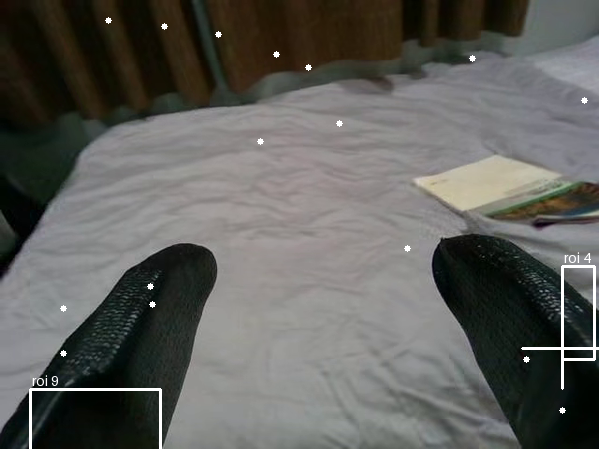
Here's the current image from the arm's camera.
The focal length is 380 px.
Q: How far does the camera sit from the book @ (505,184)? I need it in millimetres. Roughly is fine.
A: The camera is 626 mm from the book @ (505,184).
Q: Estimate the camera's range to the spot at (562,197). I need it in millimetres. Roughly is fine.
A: Maybe 552 mm.
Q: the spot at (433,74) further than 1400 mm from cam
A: no
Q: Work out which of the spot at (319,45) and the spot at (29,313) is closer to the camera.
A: Going with the spot at (29,313).
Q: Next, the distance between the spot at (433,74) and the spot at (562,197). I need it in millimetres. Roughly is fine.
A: Estimated: 689 mm.
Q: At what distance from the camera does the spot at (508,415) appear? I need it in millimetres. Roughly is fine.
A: Close to 73 mm.
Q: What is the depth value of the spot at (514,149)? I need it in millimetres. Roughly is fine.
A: Maybe 730 mm.
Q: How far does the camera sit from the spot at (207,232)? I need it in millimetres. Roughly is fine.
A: Its depth is about 622 mm.
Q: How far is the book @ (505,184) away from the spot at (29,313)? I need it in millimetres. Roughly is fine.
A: Roughly 748 mm.
